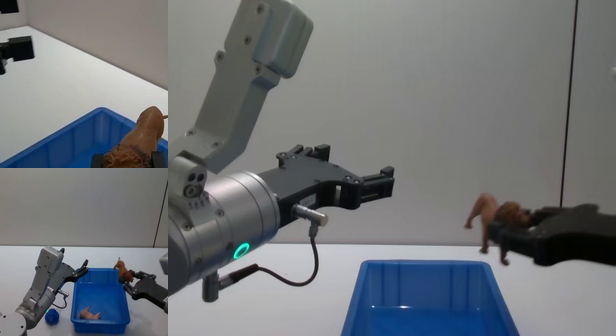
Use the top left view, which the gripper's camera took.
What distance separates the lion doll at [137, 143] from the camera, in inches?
6.5 in
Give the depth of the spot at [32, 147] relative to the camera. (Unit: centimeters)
32.8 cm
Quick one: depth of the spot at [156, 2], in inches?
21.6 in
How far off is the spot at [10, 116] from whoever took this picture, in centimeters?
50.3 cm
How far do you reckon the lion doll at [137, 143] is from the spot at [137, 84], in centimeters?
45.8 cm
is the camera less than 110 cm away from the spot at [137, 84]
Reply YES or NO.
YES
